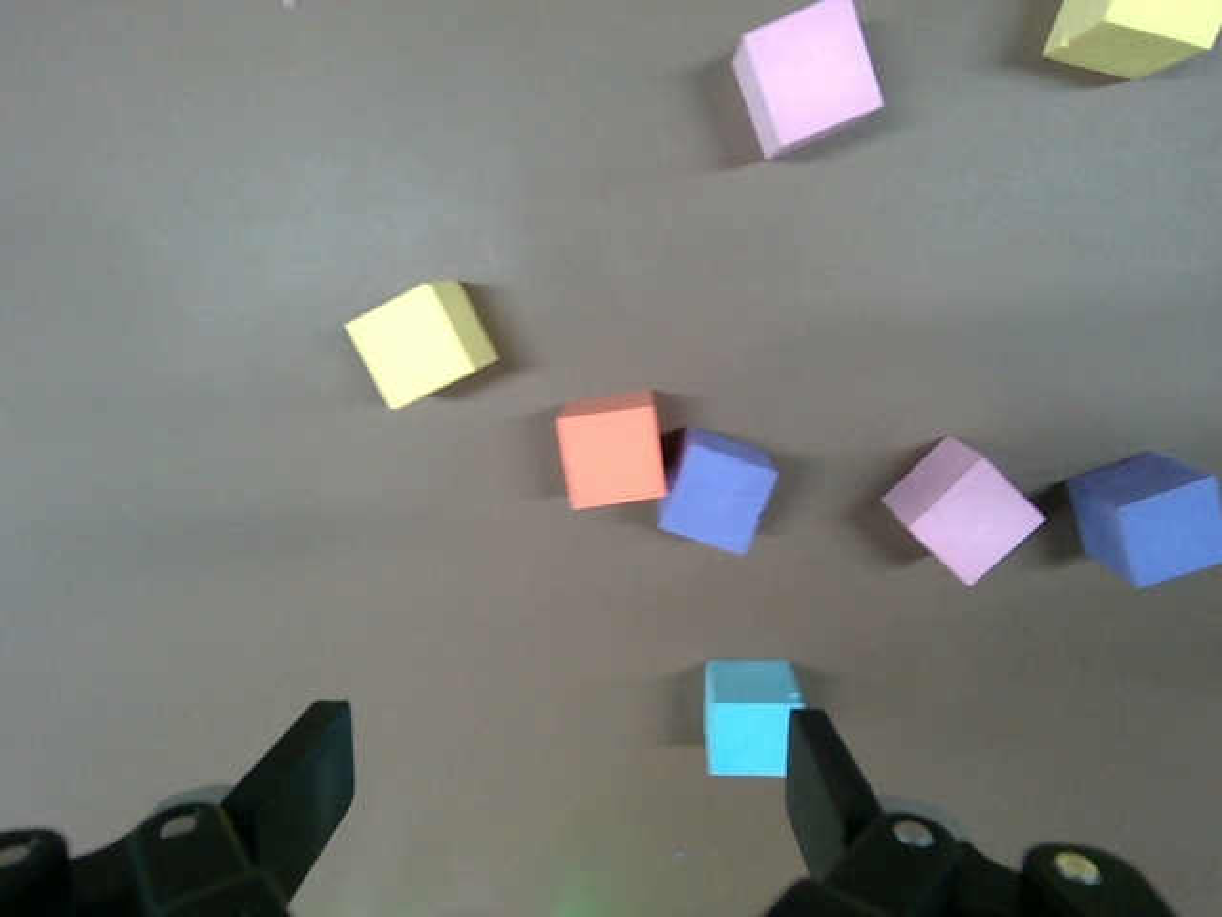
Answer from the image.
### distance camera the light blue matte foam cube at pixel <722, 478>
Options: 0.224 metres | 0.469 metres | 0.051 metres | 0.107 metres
0.469 metres

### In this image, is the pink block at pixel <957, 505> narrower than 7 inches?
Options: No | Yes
Yes

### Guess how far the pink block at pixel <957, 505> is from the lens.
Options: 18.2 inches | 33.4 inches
18.2 inches

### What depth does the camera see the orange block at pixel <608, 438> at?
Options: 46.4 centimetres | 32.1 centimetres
46.4 centimetres

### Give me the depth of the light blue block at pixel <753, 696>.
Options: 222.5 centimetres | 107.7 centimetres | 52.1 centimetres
52.1 centimetres

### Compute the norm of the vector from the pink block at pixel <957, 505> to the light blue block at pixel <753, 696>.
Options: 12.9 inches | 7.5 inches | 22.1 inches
7.5 inches

